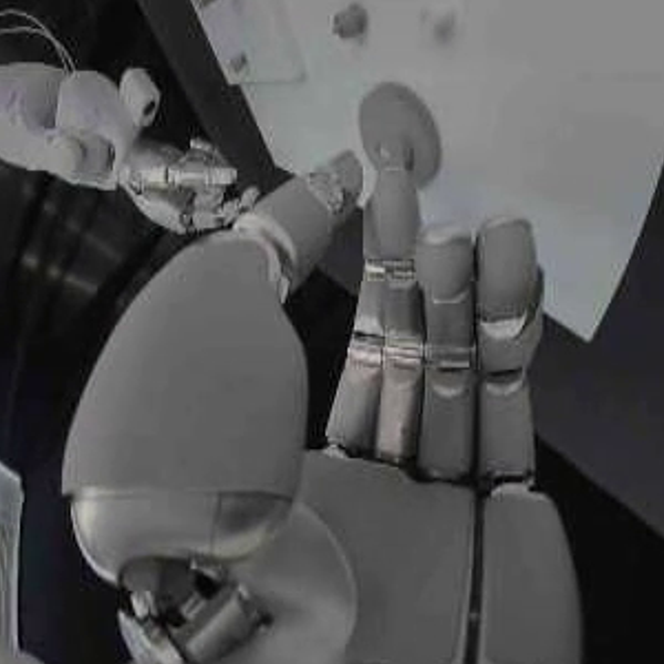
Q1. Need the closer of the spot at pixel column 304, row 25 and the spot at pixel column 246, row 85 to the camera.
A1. the spot at pixel column 304, row 25

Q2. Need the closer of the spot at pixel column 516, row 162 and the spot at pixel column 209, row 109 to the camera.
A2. the spot at pixel column 516, row 162

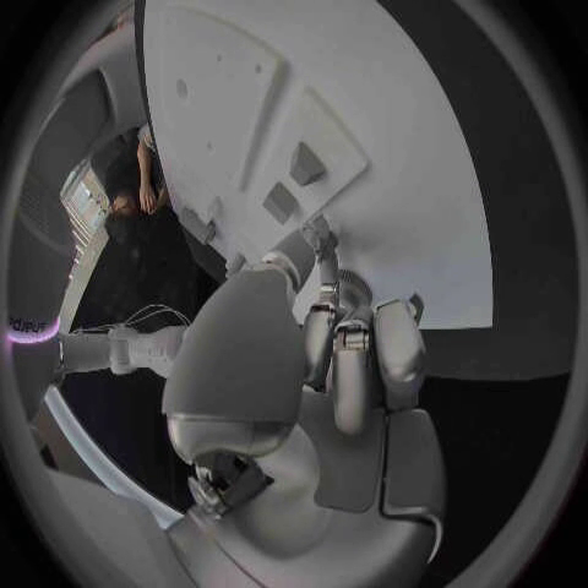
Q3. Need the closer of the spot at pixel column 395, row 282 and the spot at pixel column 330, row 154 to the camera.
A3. the spot at pixel column 330, row 154

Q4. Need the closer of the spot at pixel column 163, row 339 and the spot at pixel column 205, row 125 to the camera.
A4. the spot at pixel column 205, row 125

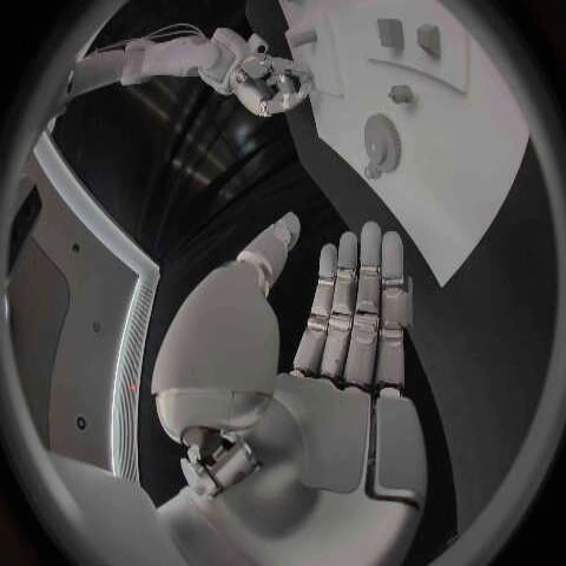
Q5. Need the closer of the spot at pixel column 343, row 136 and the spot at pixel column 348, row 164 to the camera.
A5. the spot at pixel column 343, row 136

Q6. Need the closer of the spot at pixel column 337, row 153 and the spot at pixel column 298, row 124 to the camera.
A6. the spot at pixel column 337, row 153

